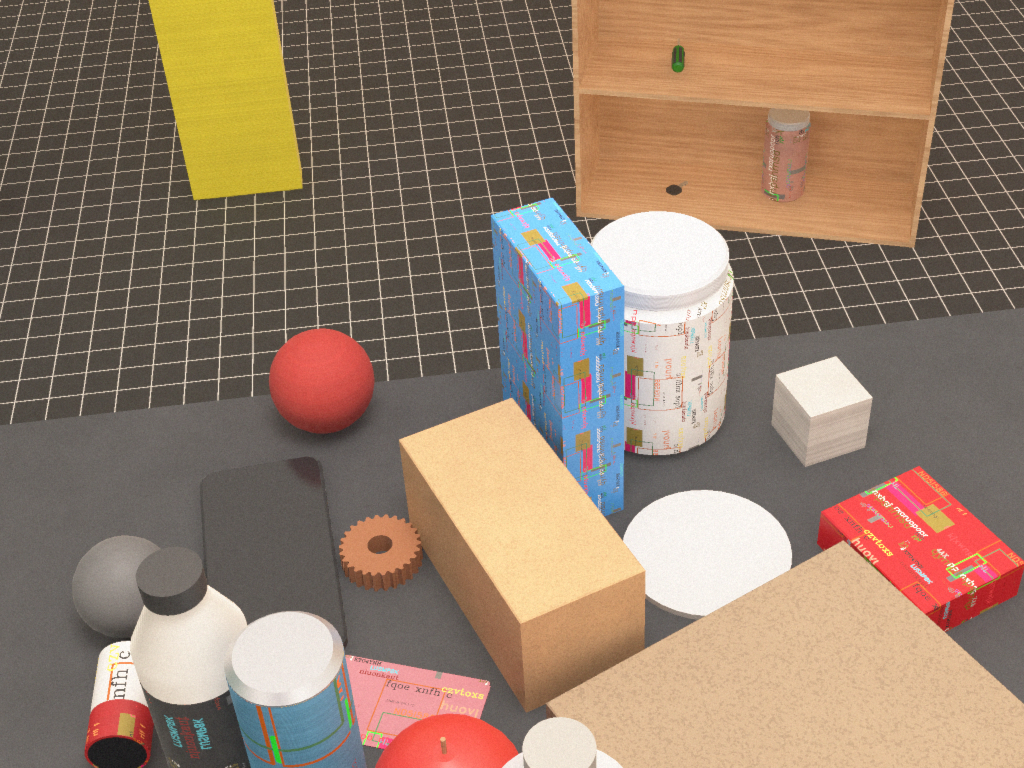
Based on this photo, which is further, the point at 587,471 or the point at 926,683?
the point at 587,471

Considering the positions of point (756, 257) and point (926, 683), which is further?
point (756, 257)

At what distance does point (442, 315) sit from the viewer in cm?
232.0

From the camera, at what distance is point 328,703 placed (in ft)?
2.155

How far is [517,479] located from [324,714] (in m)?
0.203

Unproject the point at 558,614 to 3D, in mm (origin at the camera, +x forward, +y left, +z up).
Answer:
(752, -23, -116)

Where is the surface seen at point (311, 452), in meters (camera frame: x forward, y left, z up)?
(0.950, 0.128, -0.044)

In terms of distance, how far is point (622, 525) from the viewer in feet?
2.919

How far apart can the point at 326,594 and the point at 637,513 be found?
0.629ft

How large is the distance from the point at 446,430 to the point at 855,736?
27.9 cm

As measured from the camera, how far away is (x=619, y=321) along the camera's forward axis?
800 mm

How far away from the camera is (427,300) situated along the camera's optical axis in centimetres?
235.0

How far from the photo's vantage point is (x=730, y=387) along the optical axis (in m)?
0.977

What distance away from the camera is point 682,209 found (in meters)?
2.488

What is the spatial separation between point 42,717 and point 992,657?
0.513 m

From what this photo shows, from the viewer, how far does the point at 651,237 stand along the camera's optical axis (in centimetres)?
88.5
